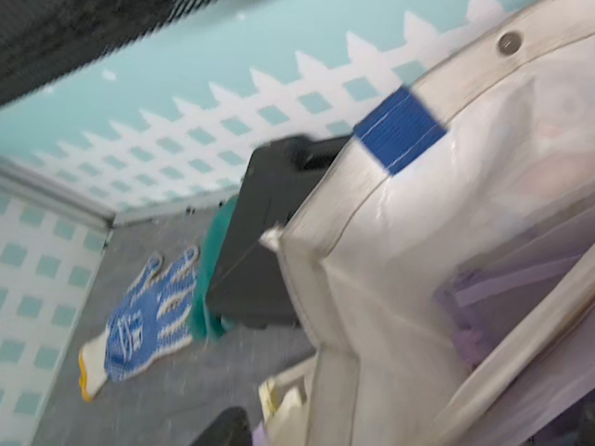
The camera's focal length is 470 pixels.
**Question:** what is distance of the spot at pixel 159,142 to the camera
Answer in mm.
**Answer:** Approx. 676 mm

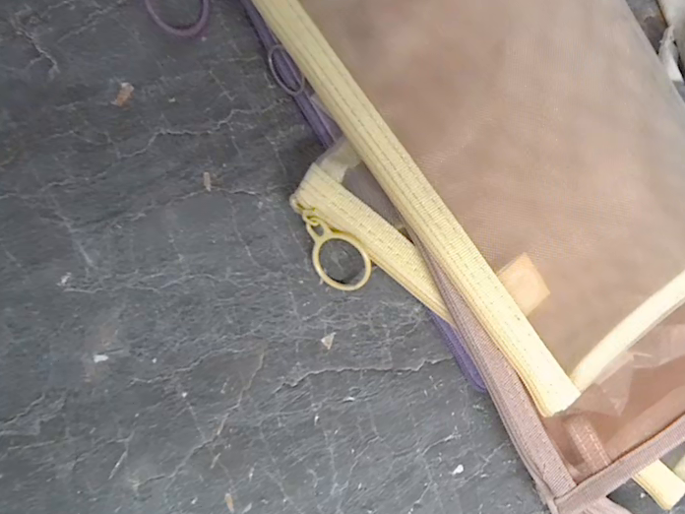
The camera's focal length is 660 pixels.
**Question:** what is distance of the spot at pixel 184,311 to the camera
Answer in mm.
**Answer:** Approx. 275 mm

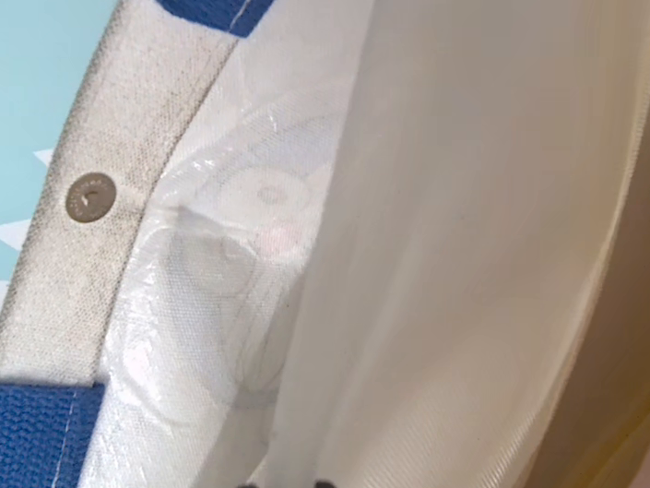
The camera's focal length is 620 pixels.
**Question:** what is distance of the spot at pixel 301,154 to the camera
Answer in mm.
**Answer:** Approx. 180 mm

